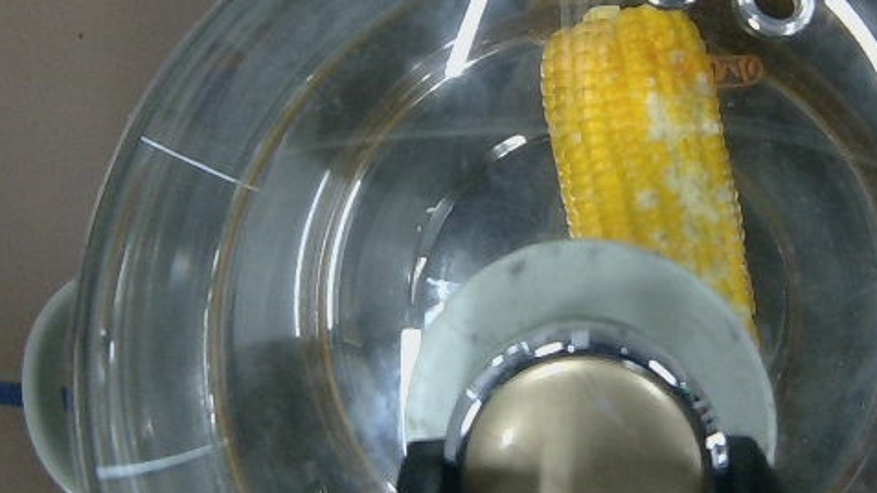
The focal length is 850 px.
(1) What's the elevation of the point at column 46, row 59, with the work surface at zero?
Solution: 0.00 m
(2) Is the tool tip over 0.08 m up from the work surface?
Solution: yes
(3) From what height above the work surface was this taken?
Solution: 0.33 m
